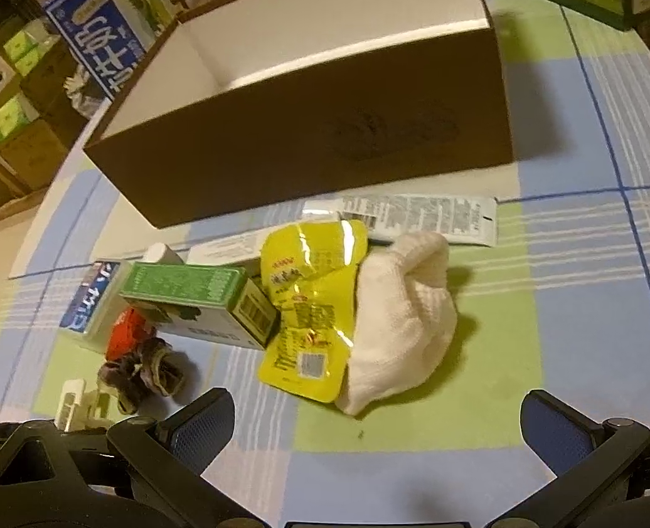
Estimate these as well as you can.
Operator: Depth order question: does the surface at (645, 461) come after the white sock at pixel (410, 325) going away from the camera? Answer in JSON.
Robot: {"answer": false}
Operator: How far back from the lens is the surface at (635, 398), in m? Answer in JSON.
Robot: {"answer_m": 0.206}
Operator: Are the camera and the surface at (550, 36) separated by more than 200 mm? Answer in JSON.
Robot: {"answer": true}
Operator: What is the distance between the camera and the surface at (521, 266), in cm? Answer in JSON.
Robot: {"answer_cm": 28.4}
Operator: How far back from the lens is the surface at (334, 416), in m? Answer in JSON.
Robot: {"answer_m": 0.274}
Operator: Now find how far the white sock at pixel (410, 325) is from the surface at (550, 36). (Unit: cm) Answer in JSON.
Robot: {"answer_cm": 37.2}
